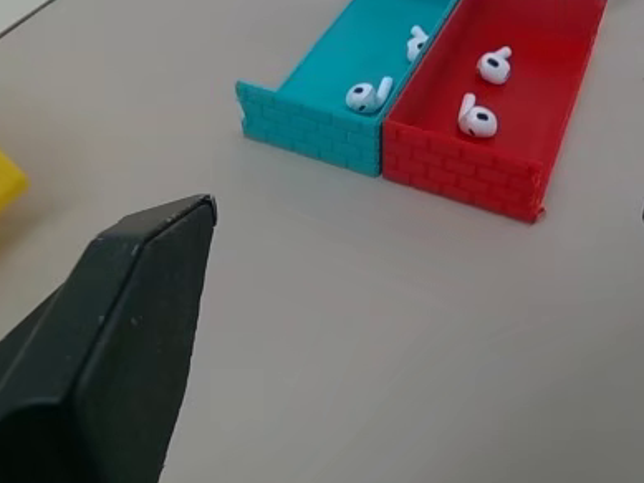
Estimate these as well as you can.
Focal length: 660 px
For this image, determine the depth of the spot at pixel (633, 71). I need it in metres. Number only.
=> 0.334
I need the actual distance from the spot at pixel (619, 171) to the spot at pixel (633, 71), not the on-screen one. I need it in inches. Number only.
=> 3.1
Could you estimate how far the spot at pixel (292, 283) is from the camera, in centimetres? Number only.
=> 26.2
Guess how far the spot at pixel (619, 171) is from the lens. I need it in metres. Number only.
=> 0.289
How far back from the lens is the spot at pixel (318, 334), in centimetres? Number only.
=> 24.6
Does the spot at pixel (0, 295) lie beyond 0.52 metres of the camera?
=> no
